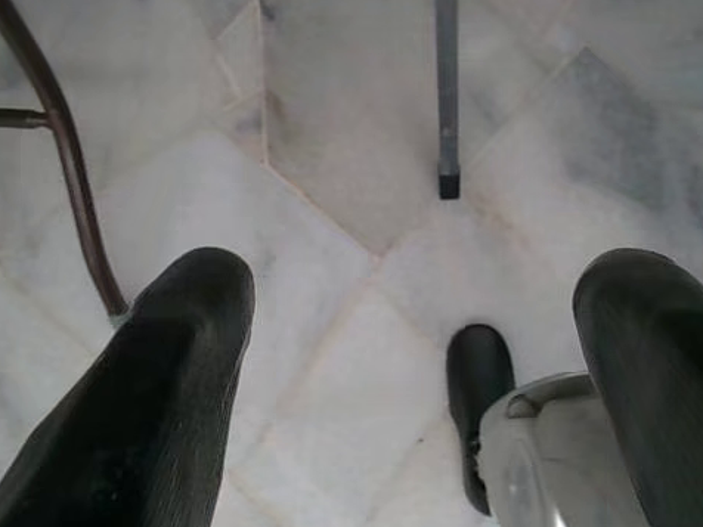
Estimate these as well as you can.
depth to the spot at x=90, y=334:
0.673m
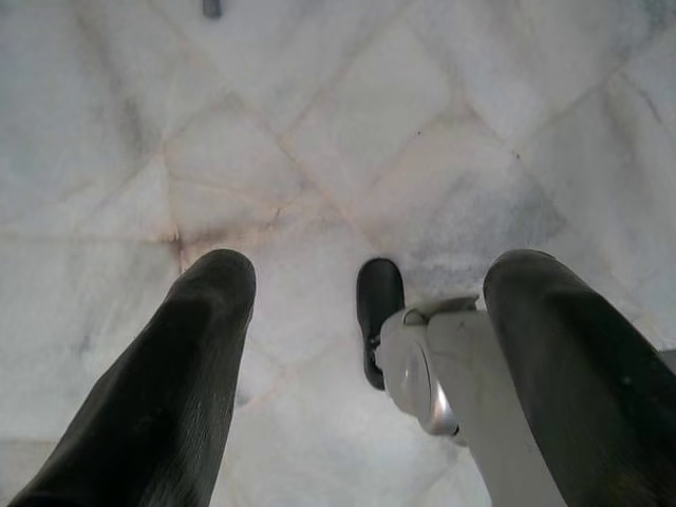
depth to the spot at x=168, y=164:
0.631m
